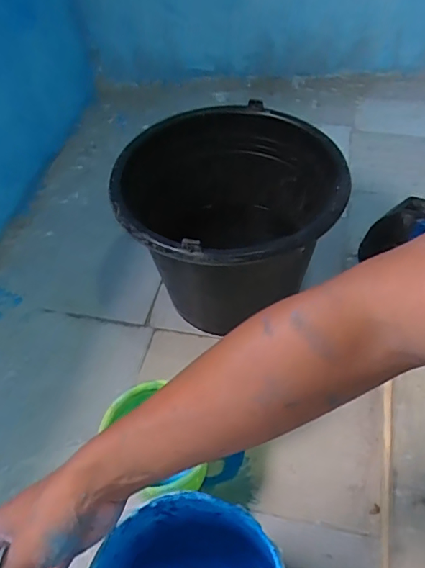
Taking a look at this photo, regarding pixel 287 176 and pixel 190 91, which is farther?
pixel 190 91

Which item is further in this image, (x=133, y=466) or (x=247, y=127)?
(x=247, y=127)

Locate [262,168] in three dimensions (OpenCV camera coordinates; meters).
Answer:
(0.088, -0.201, 0.840)

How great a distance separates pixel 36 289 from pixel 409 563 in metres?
0.724

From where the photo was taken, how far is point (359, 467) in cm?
66.7

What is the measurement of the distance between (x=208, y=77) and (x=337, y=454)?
3.332 feet

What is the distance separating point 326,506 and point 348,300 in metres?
0.451

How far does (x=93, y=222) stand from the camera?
1033mm

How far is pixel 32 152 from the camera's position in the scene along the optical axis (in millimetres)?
1046

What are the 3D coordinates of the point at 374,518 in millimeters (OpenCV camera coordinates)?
(208, 301, 630)

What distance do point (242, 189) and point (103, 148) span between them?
0.464 meters

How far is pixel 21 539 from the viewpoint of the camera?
1.191 feet

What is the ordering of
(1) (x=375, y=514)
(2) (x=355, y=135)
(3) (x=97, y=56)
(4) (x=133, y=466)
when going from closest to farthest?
(4) (x=133, y=466)
(1) (x=375, y=514)
(2) (x=355, y=135)
(3) (x=97, y=56)

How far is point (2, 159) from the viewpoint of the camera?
94.4cm

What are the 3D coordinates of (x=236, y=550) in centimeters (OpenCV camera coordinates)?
(2.8, 30.0, 55.9)

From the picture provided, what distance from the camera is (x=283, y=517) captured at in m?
0.637

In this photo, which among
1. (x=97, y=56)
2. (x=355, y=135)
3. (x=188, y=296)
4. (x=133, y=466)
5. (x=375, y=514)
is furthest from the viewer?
(x=97, y=56)

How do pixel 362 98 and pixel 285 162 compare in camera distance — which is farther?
pixel 362 98

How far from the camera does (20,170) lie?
1009mm

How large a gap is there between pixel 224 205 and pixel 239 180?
0.057 meters

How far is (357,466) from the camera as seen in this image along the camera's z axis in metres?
0.668

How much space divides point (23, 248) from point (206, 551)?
0.681 meters

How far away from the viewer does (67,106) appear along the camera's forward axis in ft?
3.853
